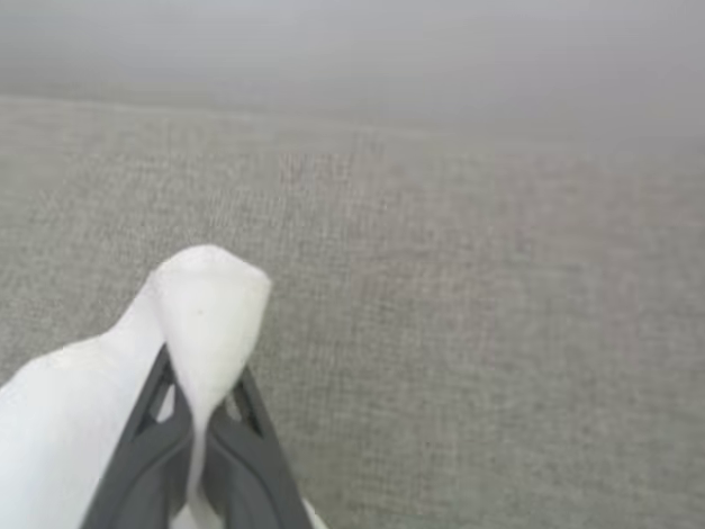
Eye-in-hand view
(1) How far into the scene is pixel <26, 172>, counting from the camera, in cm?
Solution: Depth: 19.2 cm.
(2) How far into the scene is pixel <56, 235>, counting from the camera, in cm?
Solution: Depth: 17.8 cm.
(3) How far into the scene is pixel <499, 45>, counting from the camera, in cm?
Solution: Depth: 39.8 cm.
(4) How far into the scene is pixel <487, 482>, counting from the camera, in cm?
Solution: Depth: 16.2 cm.
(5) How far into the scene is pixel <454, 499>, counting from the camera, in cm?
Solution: Depth: 15.8 cm.
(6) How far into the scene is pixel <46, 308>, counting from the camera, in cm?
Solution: Depth: 16.2 cm.
